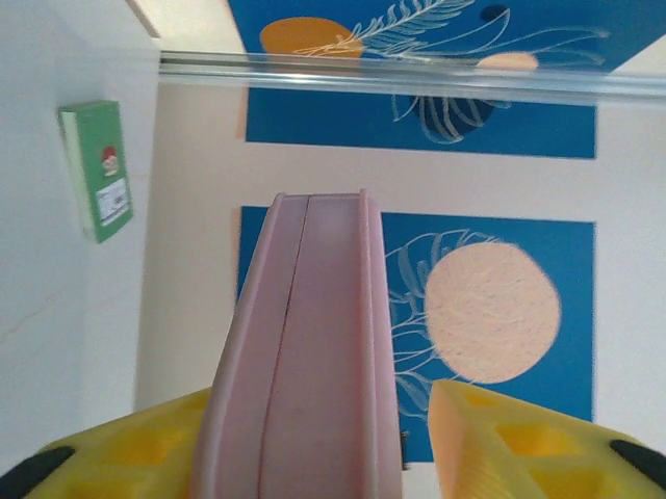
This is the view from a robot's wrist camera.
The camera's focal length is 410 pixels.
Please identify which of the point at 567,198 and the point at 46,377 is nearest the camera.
The point at 46,377
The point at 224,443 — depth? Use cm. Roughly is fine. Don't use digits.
Seven centimetres
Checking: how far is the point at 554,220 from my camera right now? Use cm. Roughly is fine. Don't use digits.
Seventy-one centimetres
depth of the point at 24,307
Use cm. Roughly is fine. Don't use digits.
Thirty-six centimetres
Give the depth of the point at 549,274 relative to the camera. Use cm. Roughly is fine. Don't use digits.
Seventy centimetres
